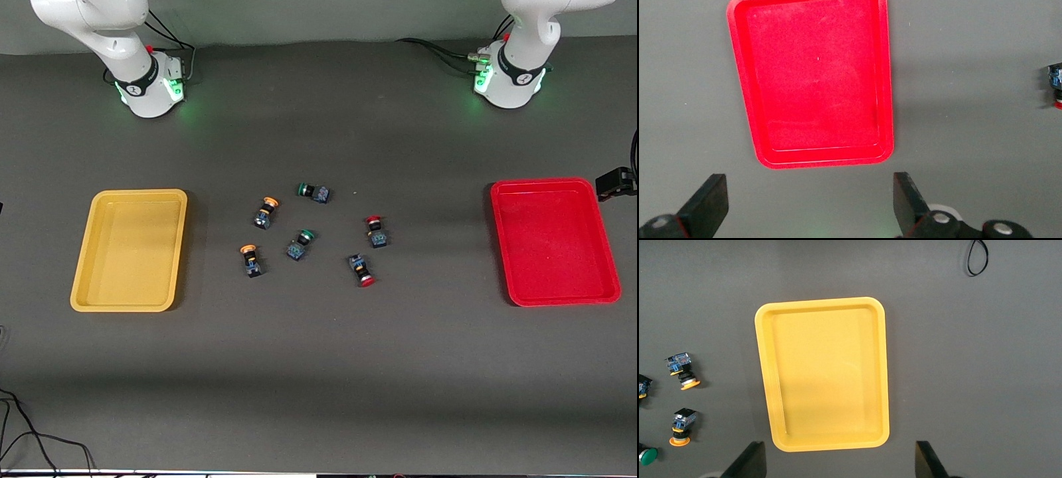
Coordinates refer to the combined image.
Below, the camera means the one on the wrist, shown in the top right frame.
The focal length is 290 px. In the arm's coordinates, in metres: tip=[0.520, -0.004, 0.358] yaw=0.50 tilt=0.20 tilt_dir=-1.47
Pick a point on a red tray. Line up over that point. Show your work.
Red tray: pixel (813, 73)
Going straight down, the gripper lands at: (838, 65)
Offset right in the picture ≈ -0.046 m
Offset up in the picture ≈ -0.016 m
Picture right, in the arm's axes = (cos(yaw), sin(yaw)) = (cos(0.50), sin(0.50)) = (0.878, 0.479)
Picture up, in the arm's axes = (-sin(yaw), cos(yaw)) = (-0.479, 0.878)
Move = offset right * picture right + offset up * picture up = -0.046 * (0.878, 0.479) + (-0.016) * (-0.479, 0.878) = (-0.033, -0.036) m
Target = tip + move = (0.520, -0.004) + (-0.033, -0.036) = (0.487, -0.040) m
Length of the move = sqrt((-0.033)^2 + (-0.036)^2) = 0.049 m
Lined up before the move (within 0.02 m)? 0.049 >= 0.02, so no
